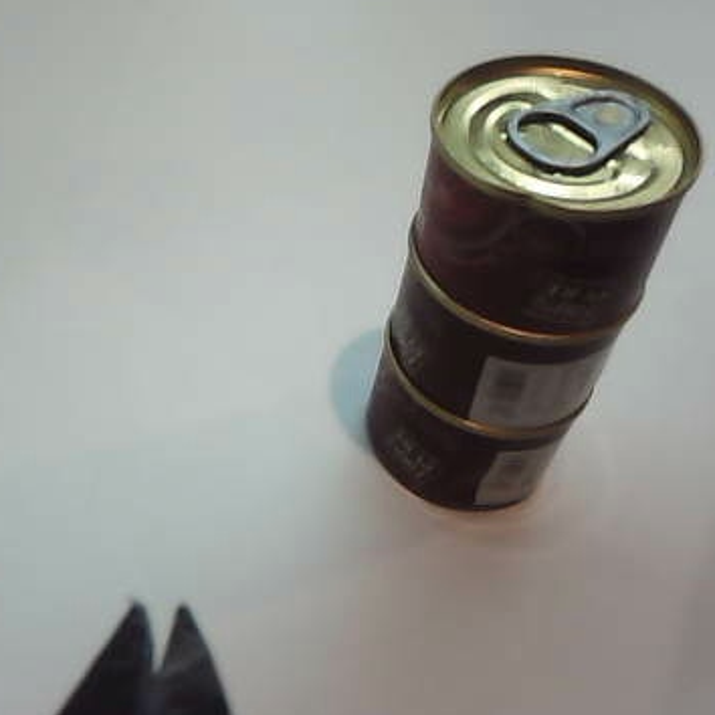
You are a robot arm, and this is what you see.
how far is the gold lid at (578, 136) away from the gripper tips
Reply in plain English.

14.1 cm in a straight line.

